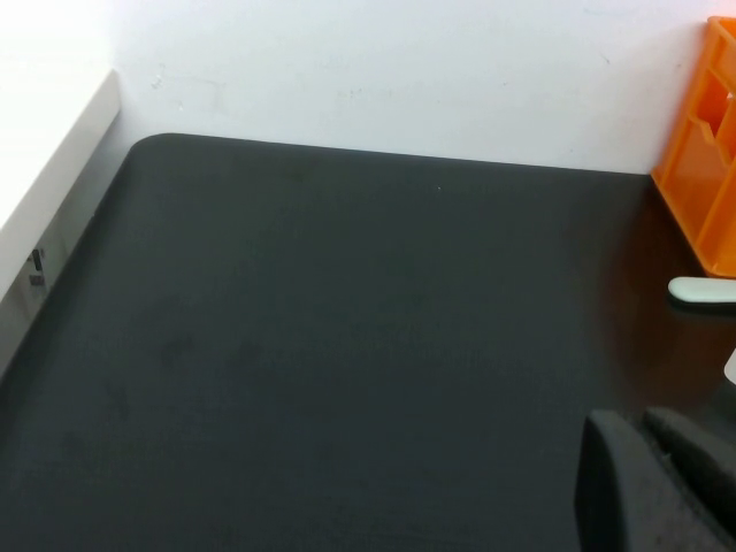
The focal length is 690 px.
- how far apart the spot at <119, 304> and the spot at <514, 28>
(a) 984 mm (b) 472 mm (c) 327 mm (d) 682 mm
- c
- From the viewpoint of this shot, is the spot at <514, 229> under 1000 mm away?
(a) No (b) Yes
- b
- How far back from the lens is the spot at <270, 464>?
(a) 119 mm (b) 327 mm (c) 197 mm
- b
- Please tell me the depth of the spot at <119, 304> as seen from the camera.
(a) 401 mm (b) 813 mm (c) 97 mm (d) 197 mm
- a
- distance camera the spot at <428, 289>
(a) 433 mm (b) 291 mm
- a
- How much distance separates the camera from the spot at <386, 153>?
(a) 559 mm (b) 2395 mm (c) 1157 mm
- a
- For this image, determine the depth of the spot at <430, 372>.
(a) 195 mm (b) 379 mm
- b
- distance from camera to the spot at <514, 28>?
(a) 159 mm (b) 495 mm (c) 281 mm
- b
